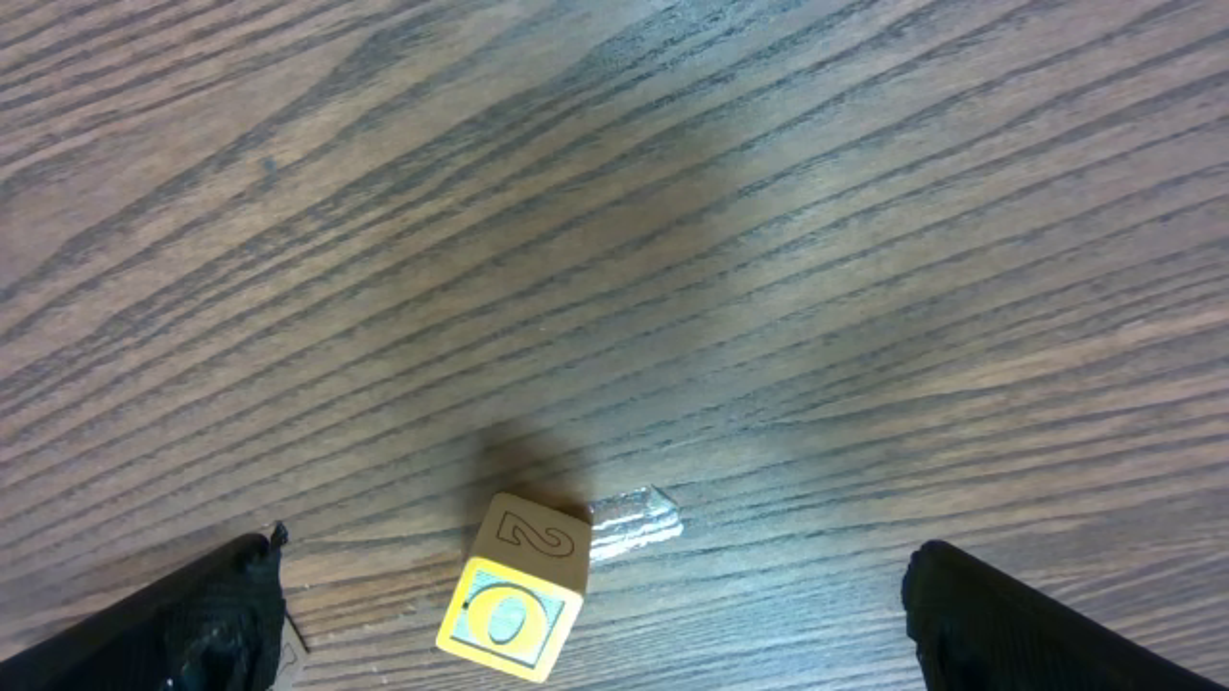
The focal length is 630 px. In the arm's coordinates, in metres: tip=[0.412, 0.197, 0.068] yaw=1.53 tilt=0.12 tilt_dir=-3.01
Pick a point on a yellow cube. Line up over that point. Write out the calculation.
Yellow cube: at (519, 595)
Going straight down, the gripper lands at: (616, 389)
Error right in the image ~ -0.022 m
Error up in the image ~ -0.042 m
Image right, in the arm's axes = (cos(yaw), sin(yaw)) = (cos(1.53), sin(1.53)) = (0.041, 0.999)
Image up, in the arm's axes = (-sin(yaw), cos(yaw)) = (-0.999, 0.041)
Move = error right * image right + error up * image up = -0.022 * (0.041, 0.999) + (-0.042) * (-0.999, 0.041) = (0.041, -0.024) m
Goal = tip + move = (0.412, 0.197) + (0.041, -0.024) = (0.453, 0.173) m
Distance to move = sqrt(0.041**2 + (-0.024)**2) = 0.048 m
Lined up before moving (within 0.02 m)? 0.048 >= 0.02, so no
